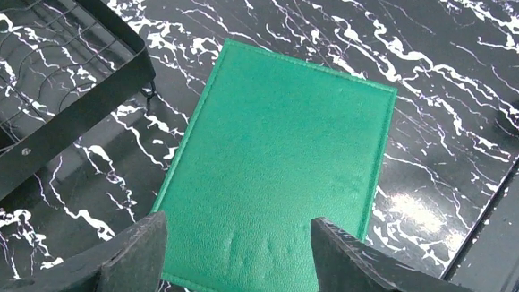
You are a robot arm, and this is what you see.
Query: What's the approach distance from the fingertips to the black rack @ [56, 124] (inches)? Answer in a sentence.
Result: The approach-axis offset between the TCP and the black rack @ [56, 124] is 6.5 in.
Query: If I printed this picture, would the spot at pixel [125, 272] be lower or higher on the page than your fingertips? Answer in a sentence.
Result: In the picture, the spot at pixel [125, 272] appears lower than the fingertips.
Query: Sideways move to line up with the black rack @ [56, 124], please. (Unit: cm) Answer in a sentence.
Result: The left/right displacement of the black rack @ [56, 124] relative to the tool tip is 17.4 cm left.
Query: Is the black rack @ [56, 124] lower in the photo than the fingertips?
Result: No.
